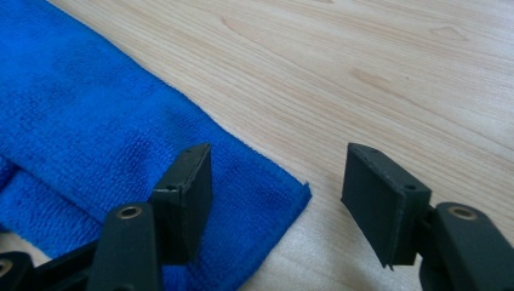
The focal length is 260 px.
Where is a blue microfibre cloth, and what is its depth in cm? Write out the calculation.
Pixel: (98, 125)
Edge pixels: (47, 253), (166, 86)
Span in the image = √((166 - 47)² + (253 - 86)²) = 205 px
Actual span ≈ 8.3 cm
Depth = focal length · actual span / span in the image = 260 · 8.3 / 205 = 10.5 cm
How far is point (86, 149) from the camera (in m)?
0.10
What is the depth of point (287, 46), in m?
0.16
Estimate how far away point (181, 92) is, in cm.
14.4
